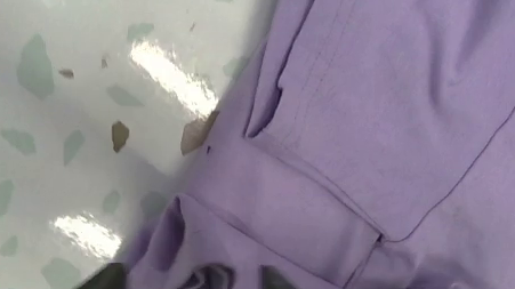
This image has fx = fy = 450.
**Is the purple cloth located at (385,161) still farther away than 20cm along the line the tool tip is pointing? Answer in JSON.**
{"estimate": false}

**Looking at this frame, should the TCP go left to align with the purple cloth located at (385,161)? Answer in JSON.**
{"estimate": false}

